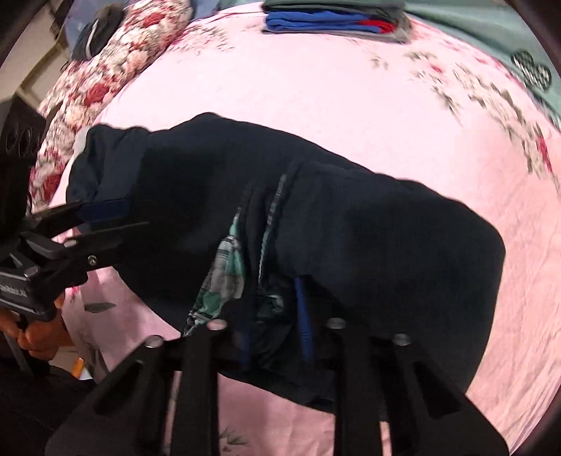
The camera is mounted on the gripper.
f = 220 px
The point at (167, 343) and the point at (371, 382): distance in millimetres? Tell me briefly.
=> Just about 71 mm.
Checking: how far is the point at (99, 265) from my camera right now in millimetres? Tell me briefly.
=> Somewhere near 75 mm.
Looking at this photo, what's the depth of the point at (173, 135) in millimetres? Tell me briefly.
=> The point at (173, 135) sits about 175 mm away.
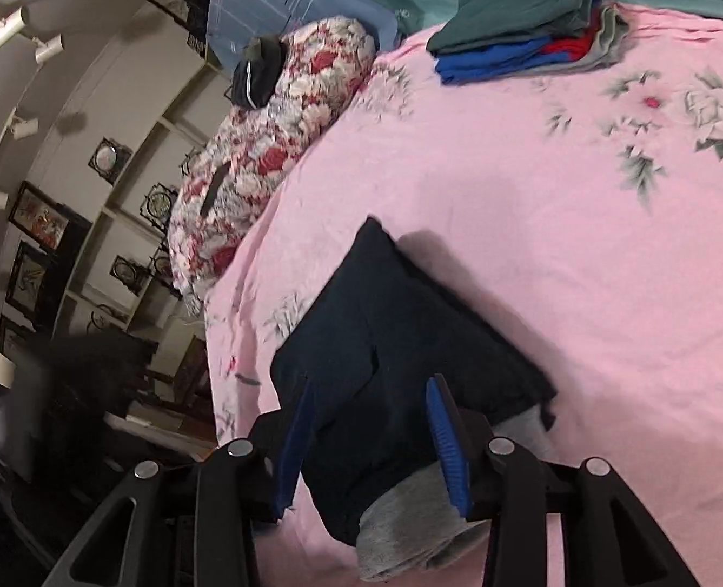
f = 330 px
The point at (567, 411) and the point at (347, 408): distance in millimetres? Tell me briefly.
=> Just about 132 mm.
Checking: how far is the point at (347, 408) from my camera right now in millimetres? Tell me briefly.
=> Somewhere near 197 mm.
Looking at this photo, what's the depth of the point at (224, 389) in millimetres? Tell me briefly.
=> The point at (224, 389) sits about 406 mm away.
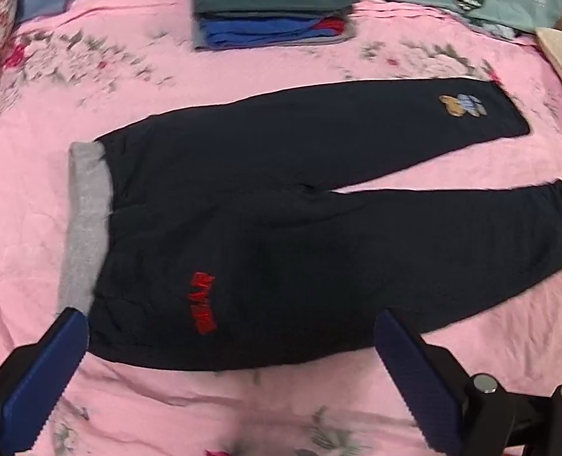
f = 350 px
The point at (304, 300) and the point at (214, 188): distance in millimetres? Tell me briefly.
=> Just about 134 mm.
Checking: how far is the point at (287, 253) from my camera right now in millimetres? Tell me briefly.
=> Somewhere near 307 mm.
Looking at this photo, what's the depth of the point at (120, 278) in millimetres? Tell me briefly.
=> The point at (120, 278) sits about 269 mm away.
